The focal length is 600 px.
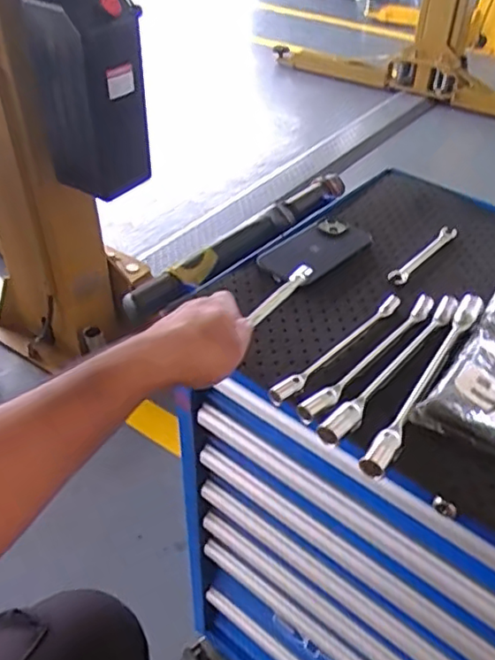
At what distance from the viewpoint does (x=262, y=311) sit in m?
0.583

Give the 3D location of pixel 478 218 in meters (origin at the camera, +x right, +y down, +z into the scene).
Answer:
(0.305, -0.146, 0.794)

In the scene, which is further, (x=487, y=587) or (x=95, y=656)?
(x=487, y=587)

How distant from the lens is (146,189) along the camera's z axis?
261.1cm

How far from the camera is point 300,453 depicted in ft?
2.146

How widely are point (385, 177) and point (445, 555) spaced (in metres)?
0.535

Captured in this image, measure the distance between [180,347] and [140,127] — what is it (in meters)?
1.115

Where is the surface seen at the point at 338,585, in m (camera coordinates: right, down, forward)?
(0.117, 0.329, 0.765)

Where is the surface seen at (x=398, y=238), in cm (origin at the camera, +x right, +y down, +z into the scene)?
(19.3, -11.7, 76.9)

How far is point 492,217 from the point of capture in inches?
31.12

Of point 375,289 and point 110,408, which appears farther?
point 375,289

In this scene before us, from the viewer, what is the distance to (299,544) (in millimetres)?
761

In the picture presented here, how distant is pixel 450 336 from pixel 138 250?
222.9 cm

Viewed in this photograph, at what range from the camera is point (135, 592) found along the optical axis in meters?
1.459

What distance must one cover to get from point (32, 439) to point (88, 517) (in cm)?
124.6

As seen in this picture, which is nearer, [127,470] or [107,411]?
[107,411]

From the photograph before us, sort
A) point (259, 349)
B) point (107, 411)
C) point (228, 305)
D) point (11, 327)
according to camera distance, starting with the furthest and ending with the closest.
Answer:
point (11, 327) → point (259, 349) → point (228, 305) → point (107, 411)

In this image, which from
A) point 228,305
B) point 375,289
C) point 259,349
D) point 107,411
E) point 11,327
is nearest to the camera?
point 107,411

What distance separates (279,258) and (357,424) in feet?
0.862

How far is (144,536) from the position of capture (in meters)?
1.472

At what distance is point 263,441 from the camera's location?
2.272 feet

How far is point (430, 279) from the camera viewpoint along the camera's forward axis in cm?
71.0

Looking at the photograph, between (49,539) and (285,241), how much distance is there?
3.825 ft
